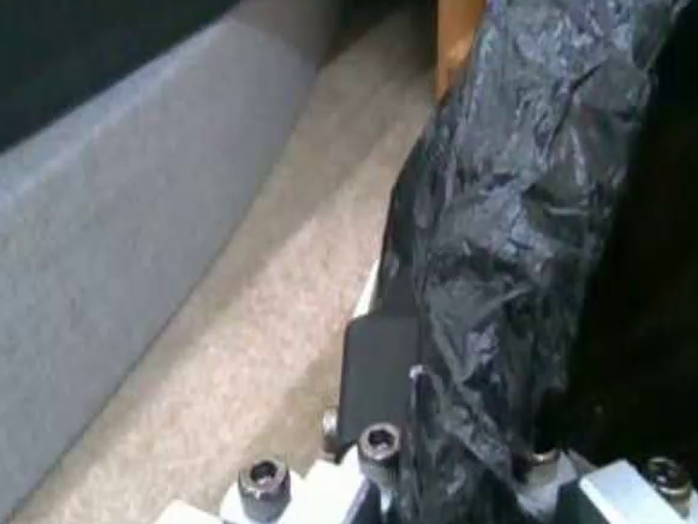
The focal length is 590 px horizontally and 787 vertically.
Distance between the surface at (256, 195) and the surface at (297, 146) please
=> 10.0 centimetres
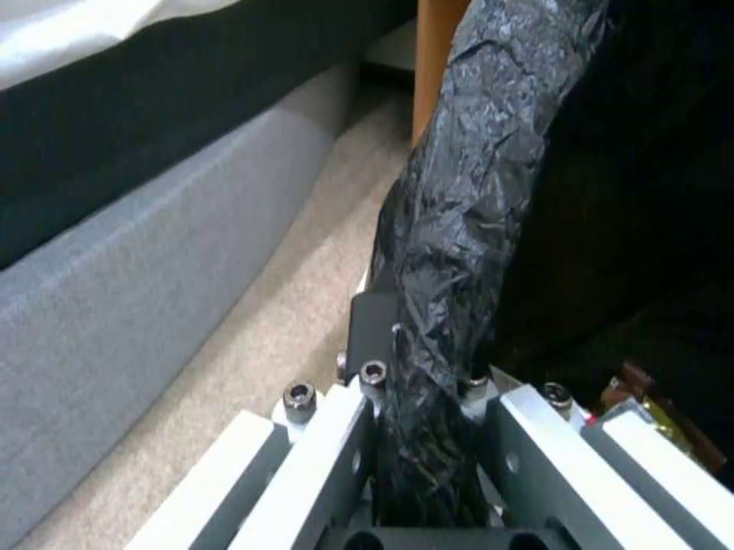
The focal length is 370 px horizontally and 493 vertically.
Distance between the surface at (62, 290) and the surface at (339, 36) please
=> 48.1 centimetres
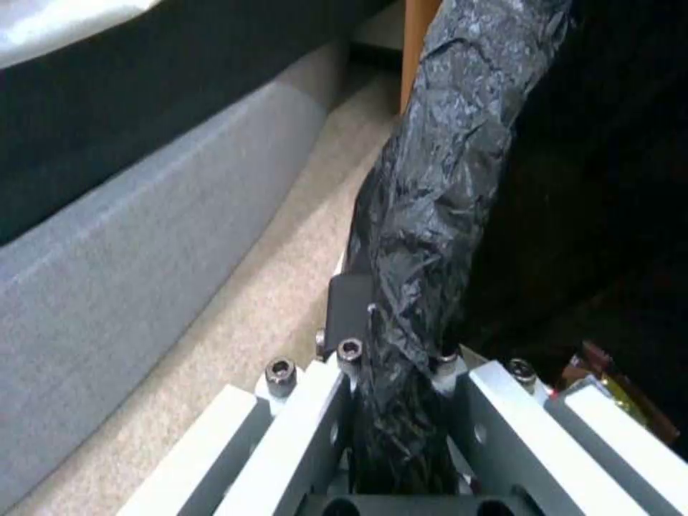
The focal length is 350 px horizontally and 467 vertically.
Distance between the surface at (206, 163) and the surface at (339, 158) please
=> 35.6 centimetres
